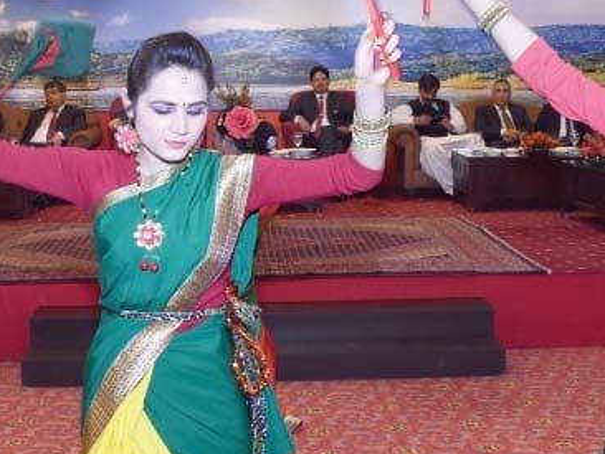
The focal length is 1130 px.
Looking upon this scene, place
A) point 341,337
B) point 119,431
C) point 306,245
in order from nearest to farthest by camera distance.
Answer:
point 119,431 → point 341,337 → point 306,245

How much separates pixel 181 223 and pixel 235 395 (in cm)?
34

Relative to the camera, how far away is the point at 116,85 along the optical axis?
10.2m

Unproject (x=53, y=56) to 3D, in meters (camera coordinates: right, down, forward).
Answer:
(-0.56, -0.38, 2.58)

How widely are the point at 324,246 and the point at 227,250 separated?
4660 millimetres

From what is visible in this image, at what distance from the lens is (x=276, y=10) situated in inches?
400

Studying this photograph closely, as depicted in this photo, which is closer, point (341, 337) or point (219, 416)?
point (219, 416)

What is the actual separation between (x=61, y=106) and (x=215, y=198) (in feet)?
25.3

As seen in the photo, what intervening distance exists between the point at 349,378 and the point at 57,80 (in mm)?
5416

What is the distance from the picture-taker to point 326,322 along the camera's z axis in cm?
510

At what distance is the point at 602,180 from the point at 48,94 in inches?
178

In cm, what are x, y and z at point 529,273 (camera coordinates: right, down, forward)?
(115, 23, 566)

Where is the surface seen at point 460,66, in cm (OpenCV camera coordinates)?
(146, -148, 1040)

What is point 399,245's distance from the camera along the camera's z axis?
6.74 m

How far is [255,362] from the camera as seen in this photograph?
213 cm

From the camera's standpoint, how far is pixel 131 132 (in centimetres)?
208

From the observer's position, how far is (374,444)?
413 cm

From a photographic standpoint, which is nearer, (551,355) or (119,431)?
(119,431)

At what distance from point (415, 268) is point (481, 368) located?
40.0 inches

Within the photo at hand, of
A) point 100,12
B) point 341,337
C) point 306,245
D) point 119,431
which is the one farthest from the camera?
point 100,12

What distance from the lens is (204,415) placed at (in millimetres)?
2005

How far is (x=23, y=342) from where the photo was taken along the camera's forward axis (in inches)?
216

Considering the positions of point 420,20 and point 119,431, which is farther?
point 420,20
